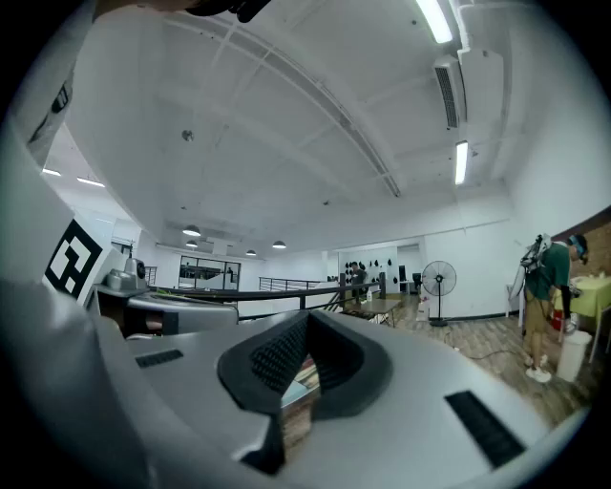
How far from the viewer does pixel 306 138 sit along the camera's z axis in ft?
7.679

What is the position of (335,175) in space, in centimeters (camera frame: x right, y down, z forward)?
(62.4, -158.8, 335.5)

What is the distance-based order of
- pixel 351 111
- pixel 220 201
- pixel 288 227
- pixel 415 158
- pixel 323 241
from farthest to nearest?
pixel 288 227, pixel 323 241, pixel 220 201, pixel 415 158, pixel 351 111

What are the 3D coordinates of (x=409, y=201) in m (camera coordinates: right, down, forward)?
(2.703, -1.051, 3.421)

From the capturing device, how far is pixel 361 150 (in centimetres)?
231.3

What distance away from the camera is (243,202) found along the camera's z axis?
4.315m

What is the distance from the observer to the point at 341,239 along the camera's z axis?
4805 mm

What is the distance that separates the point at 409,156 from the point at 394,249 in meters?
3.737

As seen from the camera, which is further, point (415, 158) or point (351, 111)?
point (415, 158)

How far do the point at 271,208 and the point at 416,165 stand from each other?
4.349m

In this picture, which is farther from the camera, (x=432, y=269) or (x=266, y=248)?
(x=266, y=248)

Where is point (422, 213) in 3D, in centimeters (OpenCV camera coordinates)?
(289.3, -67.0, 313.5)

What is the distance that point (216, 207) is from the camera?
4.394 meters

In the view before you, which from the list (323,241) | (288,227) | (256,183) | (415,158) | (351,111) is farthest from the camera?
(288,227)

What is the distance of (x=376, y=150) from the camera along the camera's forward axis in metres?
2.260

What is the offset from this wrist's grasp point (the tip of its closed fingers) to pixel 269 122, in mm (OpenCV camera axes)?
(-675, -2010, 1867)

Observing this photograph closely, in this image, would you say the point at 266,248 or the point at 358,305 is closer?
the point at 358,305

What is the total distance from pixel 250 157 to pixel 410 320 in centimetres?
530.3

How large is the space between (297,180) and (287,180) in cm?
24.7

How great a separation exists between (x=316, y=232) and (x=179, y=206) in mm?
5097

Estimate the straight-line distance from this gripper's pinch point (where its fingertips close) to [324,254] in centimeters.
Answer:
546.1

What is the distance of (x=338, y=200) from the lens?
4447 mm

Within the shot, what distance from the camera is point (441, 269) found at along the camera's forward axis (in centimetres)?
253.5

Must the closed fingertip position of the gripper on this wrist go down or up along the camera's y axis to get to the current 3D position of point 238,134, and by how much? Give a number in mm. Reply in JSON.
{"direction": "up", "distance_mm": 1969}

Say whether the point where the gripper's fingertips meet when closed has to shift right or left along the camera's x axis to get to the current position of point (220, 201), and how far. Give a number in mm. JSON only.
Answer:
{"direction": "left", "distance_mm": 2908}

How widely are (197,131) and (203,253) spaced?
5.934 metres

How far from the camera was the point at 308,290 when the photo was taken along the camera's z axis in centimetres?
167.8
